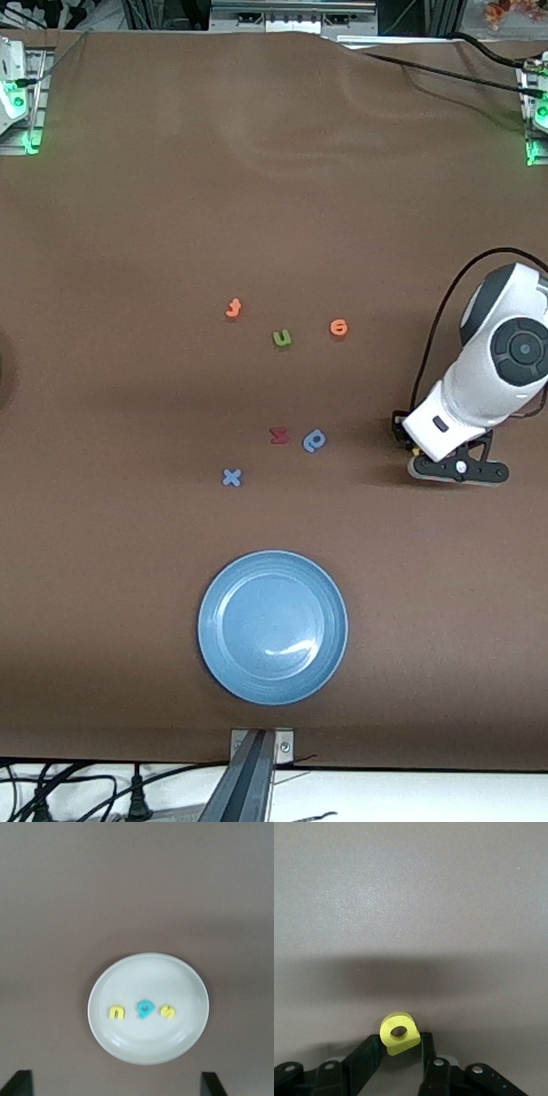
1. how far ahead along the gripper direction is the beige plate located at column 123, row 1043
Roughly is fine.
About 348 millimeters.
